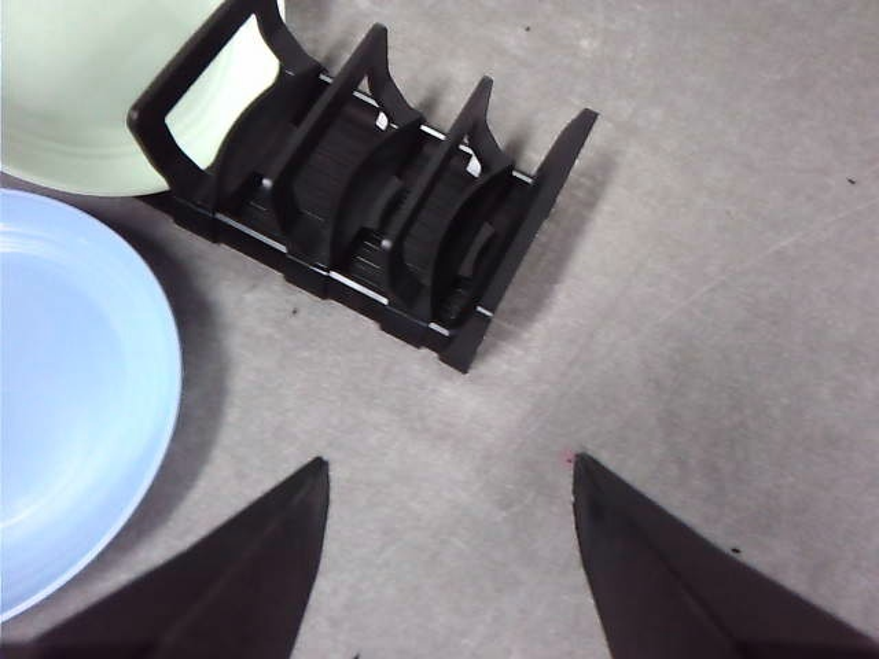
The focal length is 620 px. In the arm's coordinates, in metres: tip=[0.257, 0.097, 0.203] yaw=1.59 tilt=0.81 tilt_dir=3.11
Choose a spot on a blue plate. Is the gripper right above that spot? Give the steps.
Blue plate: pixel (67, 398)
Spot straight below the gripper: (425, 555)
Gap right in the picture ≈ -0.166 m
Gap up in the picture ≈ 0.063 m
Picture right, in the arm's axes = (cos(yaw), sin(yaw)) = (cos(1.59), sin(1.59)) = (-0.019, 1.000)
Picture up, in the arm's axes = (-sin(yaw), cos(yaw)) = (-1.000, -0.019)
Move = gap right × picture right + gap up × picture up = -0.166 × (-0.019, 1.000) + 0.063 × (-1.000, -0.019) = (-0.060, -0.167) m
New position = tip + move = (0.257, 0.097) + (-0.060, -0.167) = (0.197, -0.070) m
Distance to move = √((-0.060)² + (-0.167)²) = 0.177 m
Lined up (within 0.02 m)? 0.177 ≥ 0.02, so no
